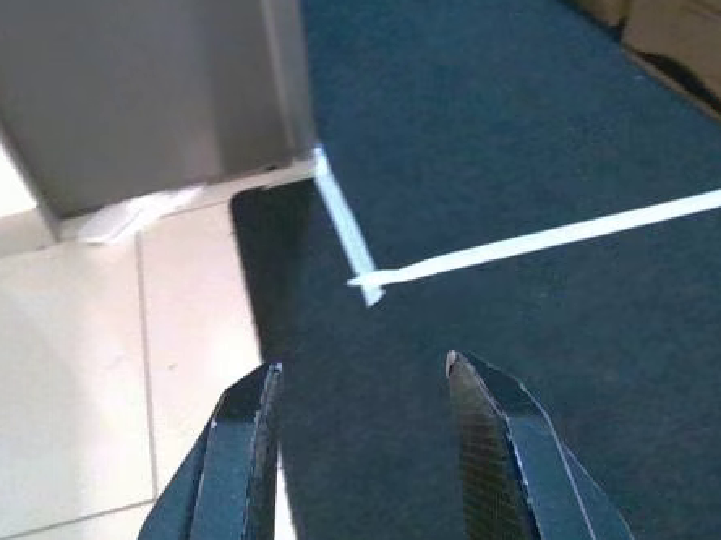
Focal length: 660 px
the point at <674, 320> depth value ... 97 cm.
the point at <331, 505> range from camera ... 81 cm.
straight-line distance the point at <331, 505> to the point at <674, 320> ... 55 cm.
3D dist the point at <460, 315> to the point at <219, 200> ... 48 cm.
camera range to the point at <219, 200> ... 118 cm.
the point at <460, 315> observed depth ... 99 cm.
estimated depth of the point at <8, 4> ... 89 cm.
